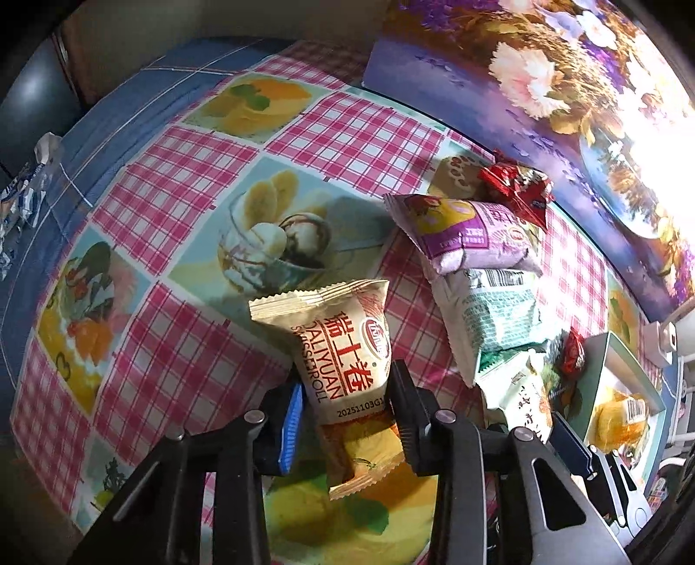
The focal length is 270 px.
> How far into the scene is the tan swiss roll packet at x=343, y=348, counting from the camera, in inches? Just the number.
4.0
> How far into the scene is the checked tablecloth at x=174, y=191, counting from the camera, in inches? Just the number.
6.5
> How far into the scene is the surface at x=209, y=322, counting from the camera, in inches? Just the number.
5.6
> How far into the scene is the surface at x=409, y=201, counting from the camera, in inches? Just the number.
6.0
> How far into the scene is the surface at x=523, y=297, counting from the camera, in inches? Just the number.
5.6
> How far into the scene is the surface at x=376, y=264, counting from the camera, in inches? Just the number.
6.6
